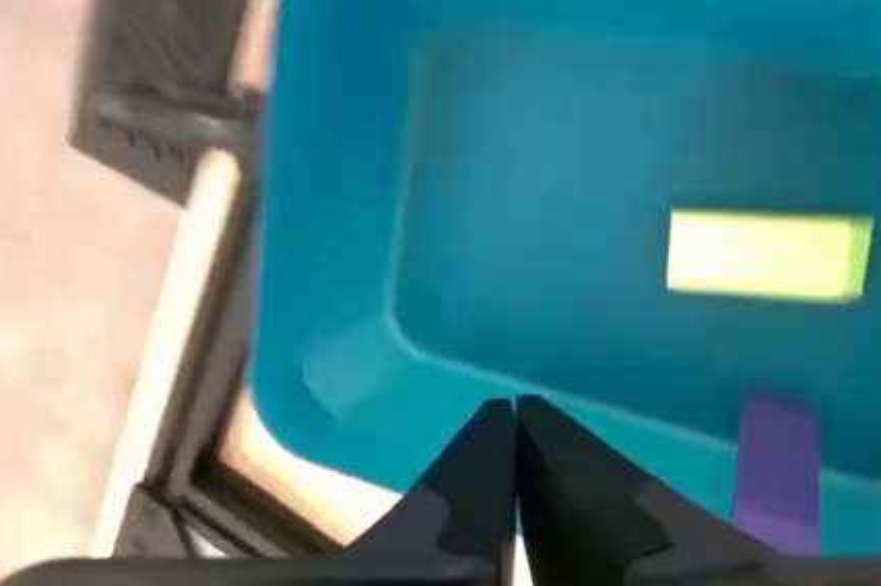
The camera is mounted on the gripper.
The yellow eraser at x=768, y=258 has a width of 23mm.
